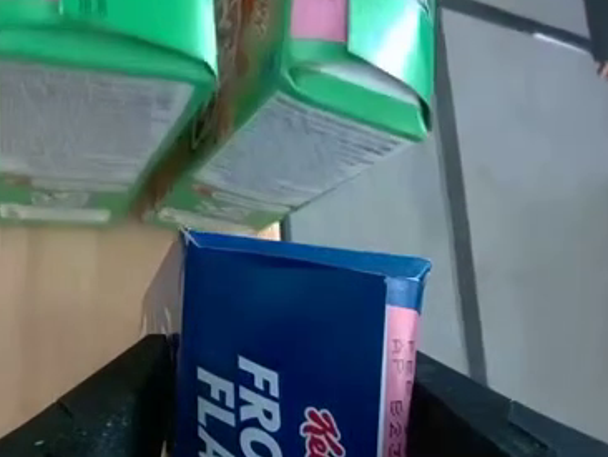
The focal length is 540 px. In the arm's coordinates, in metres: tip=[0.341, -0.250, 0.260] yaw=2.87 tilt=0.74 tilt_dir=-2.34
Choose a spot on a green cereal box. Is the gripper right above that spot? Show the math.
Green cereal box: at (318, 108)
Spot straight below the gripper: (280, 361)
Offset right in the image ≈ 0.005 m
Offset up in the image ≈ 0.054 m
Image right, in the arm's axes = (cos(yaw), sin(yaw)) = (cos(2.87), sin(2.87)) = (-0.963, 0.268)
Image up, in the arm's axes = (-sin(yaw), cos(yaw)) = (-0.268, -0.963)
Move = offset right × image right + offset up × image up = 0.005 × (-0.963, 0.268) + 0.054 × (-0.268, -0.963) = (-0.019, -0.051) m
Goal = tip + move = (0.341, -0.250) + (-0.019, -0.051) = (0.322, -0.301) m
Length of the move = √((-0.019)² + (-0.051)²) = 0.054 m
Lined up (within 0.02 m)? 0.054 ≥ 0.02, so no
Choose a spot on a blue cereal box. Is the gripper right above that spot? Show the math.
Blue cereal box: at (291, 314)
Spot straight below the gripper: (280, 361)
Offset right in the image ≈ -0.015 m (measured parallel to the ground, though from here the point appears right of the landing spot)
Offset up in the image ≈ 0.004 m
Image right, in the arm's axes = (cos(yaw), sin(yaw)) = (cos(2.87), sin(2.87)) = (-0.963, 0.268)
Image up, in the arm's axes = (-sin(yaw), cos(yaw)) = (-0.268, -0.963)
Move = offset right × image right + offset up × image up = -0.015 × (-0.963, 0.268) + 0.004 × (-0.268, -0.963) = (0.013, -0.008) m
Goal = tip + move = (0.341, -0.250) + (0.013, -0.008) = (0.354, -0.258) m
Length of the move = √(0.013² + (-0.008)²) = 0.015 m
Lined up (within 0.02 m)? 0.015 < 0.02, so yes
